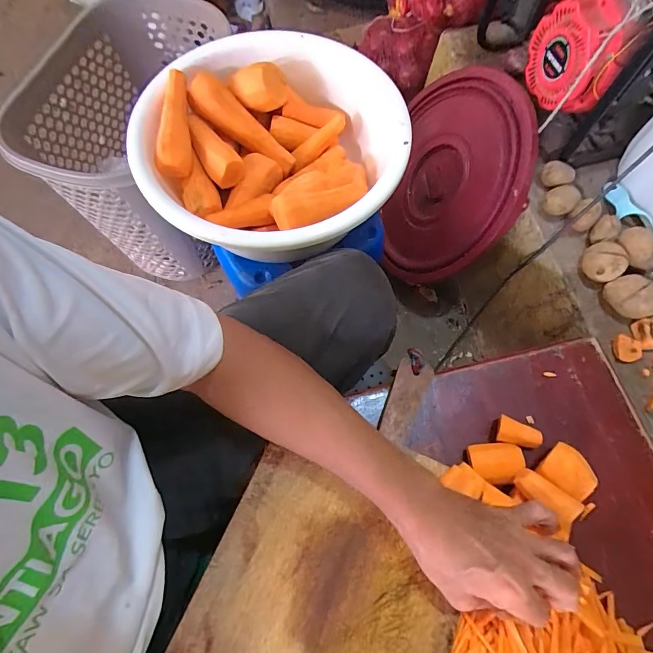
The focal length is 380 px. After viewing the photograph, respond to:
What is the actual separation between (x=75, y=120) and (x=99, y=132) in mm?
60

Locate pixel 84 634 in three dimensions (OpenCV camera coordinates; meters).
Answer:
(-0.175, 0.223, 0.277)

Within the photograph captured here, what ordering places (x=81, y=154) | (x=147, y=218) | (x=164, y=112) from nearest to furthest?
(x=164, y=112) → (x=147, y=218) → (x=81, y=154)

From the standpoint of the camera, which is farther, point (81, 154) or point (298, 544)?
point (81, 154)

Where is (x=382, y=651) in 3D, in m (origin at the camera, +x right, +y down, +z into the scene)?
(0.051, 0.294, 0.348)

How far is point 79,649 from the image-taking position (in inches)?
10.74

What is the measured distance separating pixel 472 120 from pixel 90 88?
2.647ft

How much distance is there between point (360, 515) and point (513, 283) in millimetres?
550

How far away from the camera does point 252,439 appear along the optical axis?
1.336 ft

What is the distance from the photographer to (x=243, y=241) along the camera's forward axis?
1.458 feet

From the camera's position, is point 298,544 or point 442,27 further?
point 442,27

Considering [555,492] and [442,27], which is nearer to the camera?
[555,492]

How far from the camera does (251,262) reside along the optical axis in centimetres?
58.8

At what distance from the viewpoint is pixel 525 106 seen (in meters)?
0.700

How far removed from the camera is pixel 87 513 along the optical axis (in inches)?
10.67

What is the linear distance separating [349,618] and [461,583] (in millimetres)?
116

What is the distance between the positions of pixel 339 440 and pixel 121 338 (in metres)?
0.195

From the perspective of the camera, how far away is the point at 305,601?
362 mm

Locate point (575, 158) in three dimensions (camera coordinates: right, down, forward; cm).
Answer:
(47.3, -31.9, 72.9)

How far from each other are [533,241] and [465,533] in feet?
1.828

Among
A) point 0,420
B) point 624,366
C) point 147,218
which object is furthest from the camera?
point 147,218

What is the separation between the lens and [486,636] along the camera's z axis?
0.355 metres

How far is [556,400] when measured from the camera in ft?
1.519
